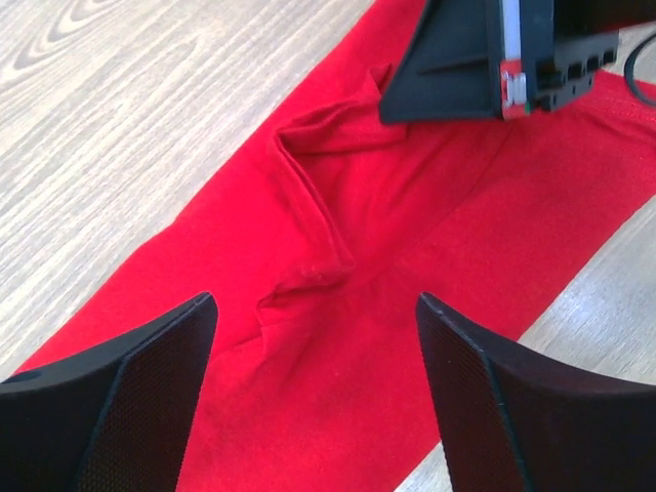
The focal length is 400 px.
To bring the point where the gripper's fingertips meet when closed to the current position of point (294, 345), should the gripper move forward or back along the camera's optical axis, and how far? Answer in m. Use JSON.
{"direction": "forward", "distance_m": 0.072}

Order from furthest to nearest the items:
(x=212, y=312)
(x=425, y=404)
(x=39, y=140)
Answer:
(x=39, y=140)
(x=425, y=404)
(x=212, y=312)

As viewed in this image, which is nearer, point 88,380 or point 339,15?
point 88,380

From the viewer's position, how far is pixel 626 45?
249mm

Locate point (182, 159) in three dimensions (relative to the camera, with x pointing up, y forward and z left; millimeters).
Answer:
(58, 255, 94)

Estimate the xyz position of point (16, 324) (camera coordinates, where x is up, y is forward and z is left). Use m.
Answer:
(-0.045, 0.245, 0.194)

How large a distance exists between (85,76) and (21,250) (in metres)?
0.123

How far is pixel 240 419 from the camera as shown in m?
0.223

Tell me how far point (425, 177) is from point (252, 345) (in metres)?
0.139

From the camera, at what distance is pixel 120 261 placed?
0.247 meters

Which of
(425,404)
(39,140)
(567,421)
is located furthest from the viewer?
(39,140)

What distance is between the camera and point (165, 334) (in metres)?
0.104

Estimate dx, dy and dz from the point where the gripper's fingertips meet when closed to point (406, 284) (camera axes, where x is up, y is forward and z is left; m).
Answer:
(0.000, 0.073, -0.048)

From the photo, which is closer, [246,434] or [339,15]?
[246,434]

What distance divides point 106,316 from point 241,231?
0.094 meters

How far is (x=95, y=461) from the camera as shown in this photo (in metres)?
0.074

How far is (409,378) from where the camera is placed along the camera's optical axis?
0.714 ft

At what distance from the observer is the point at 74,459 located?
0.068 meters

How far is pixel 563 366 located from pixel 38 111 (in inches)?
12.88

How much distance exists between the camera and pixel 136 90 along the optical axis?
264 mm

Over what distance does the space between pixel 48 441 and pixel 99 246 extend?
215 millimetres

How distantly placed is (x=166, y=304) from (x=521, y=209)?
21.1 centimetres

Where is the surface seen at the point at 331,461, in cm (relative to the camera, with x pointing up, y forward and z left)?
(-11.5, 21.7, 0.0)

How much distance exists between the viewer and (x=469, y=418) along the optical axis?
93 mm

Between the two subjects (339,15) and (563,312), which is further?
(339,15)

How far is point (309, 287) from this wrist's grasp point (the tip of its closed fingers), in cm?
6.4

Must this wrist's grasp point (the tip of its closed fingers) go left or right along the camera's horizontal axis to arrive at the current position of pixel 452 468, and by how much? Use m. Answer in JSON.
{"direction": "right", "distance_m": 0.039}
